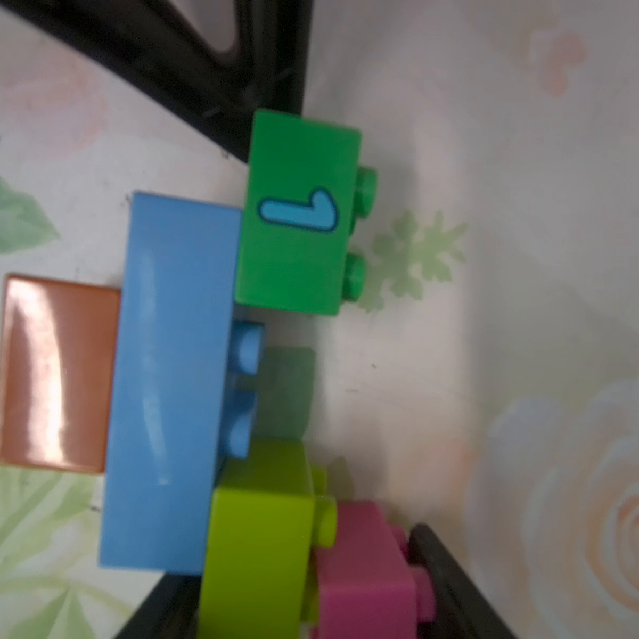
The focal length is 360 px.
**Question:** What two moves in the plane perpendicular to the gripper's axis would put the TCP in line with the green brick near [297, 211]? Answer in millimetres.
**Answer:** 4 millimetres left, 77 millimetres up

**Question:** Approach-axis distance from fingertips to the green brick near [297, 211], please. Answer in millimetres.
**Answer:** ~7 millimetres

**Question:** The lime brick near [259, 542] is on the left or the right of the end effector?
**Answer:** Left

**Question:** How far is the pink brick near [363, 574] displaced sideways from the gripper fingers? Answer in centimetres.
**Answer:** 1.0 centimetres right

